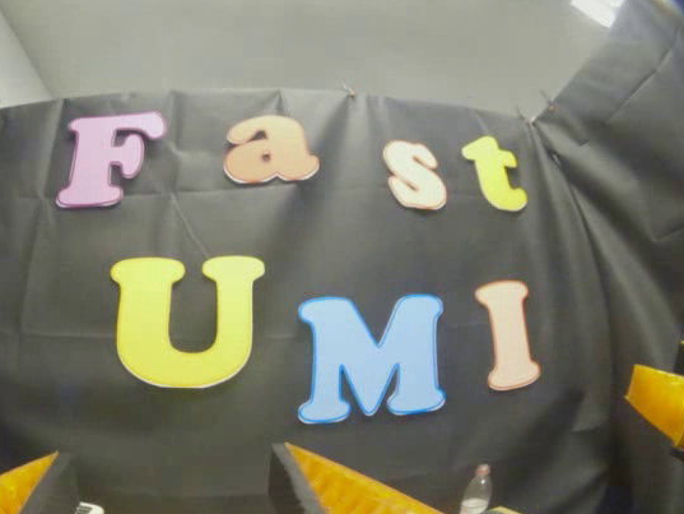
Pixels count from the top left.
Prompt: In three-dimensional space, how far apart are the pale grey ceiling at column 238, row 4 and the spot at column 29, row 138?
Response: 1.49m

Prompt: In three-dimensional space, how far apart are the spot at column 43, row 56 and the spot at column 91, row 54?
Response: 0.31m

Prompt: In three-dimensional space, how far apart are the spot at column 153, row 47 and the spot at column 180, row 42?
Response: 0.16m

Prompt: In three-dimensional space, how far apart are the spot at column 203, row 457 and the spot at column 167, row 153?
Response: 0.89m

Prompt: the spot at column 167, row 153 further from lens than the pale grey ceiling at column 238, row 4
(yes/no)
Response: no

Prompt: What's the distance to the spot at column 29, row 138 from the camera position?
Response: 0.93m

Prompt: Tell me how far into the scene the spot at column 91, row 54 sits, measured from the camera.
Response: 1.81m

